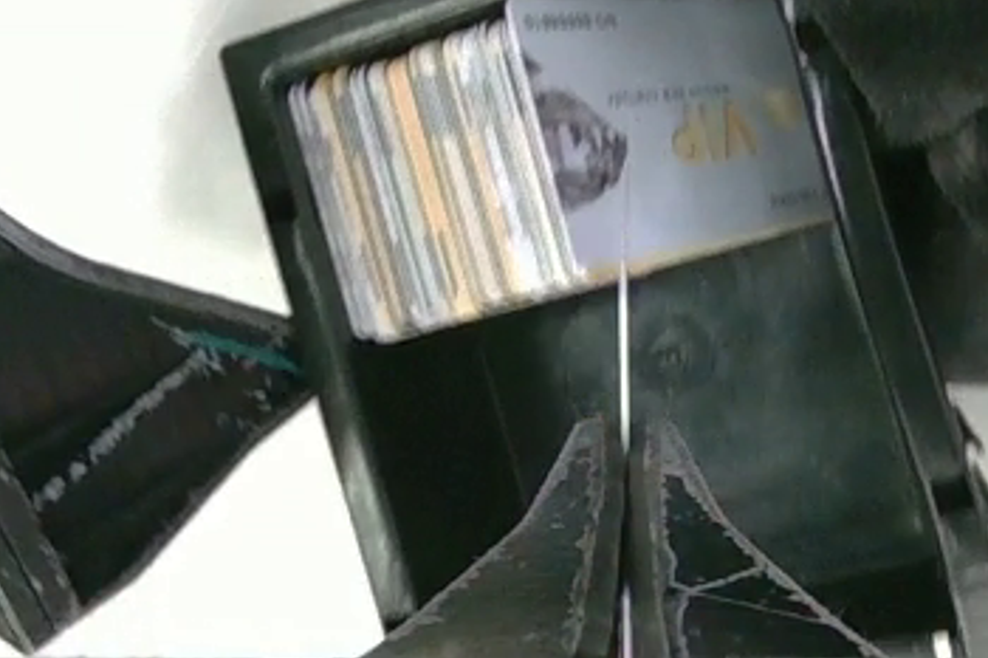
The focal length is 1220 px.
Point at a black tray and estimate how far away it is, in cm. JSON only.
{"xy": [772, 329], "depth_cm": 30.0}
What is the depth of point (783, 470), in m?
0.302
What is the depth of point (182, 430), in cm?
22.7
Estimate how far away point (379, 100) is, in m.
0.243
